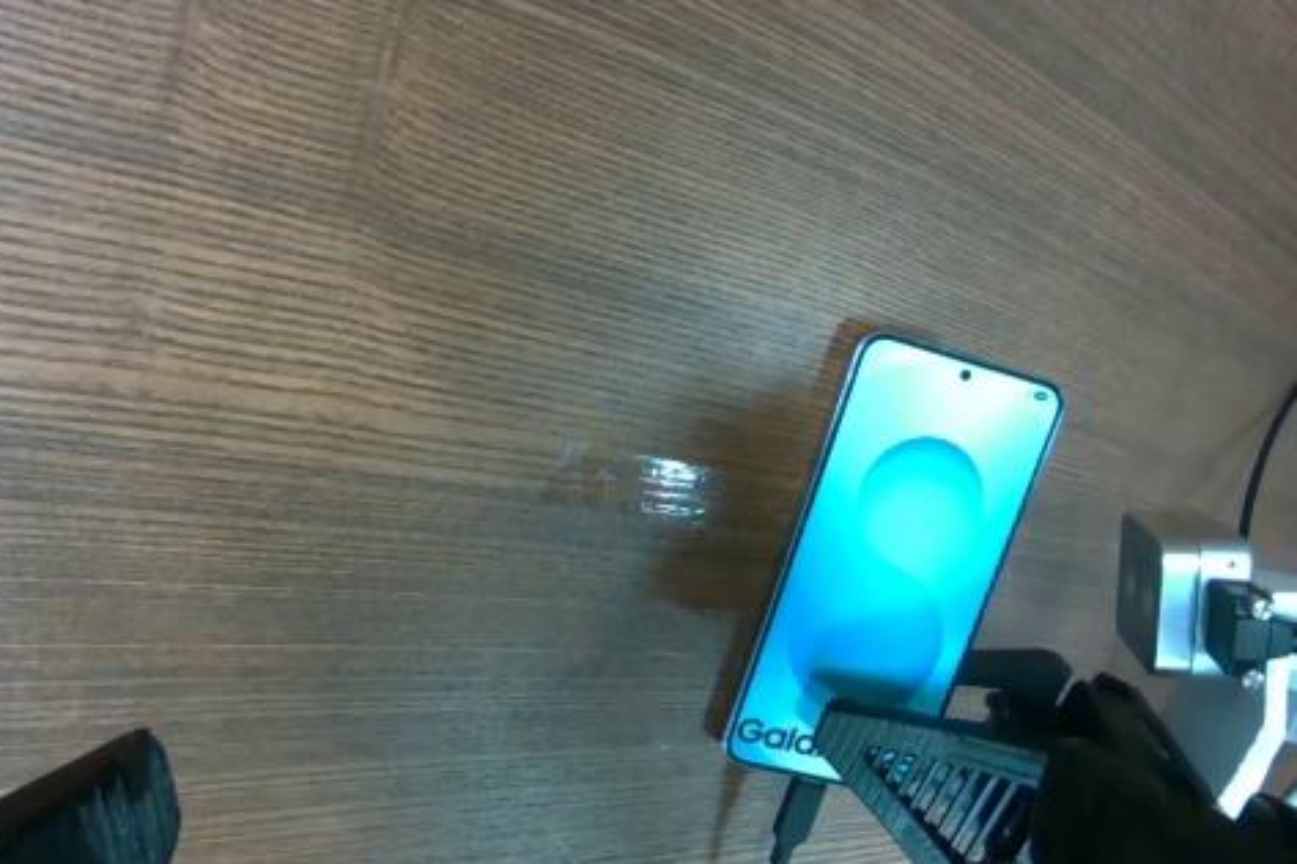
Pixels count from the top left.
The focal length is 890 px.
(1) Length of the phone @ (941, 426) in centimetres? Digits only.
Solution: 14.5
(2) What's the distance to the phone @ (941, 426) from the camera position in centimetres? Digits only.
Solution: 27.7
